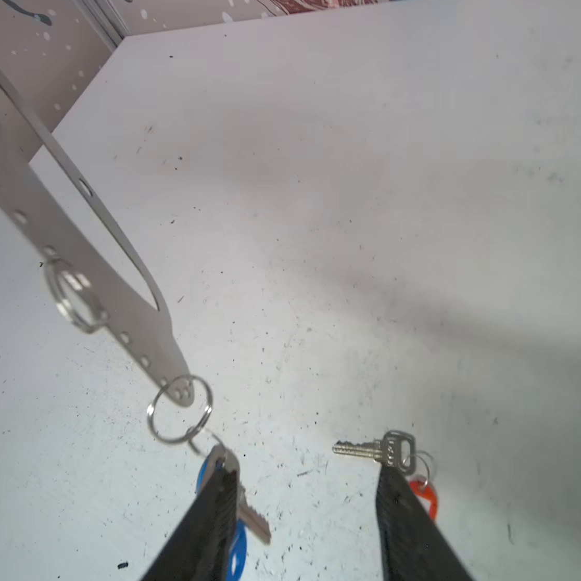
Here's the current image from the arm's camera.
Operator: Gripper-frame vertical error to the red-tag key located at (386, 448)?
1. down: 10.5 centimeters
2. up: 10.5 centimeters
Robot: 1
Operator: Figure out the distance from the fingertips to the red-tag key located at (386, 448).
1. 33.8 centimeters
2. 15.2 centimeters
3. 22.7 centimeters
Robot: 2
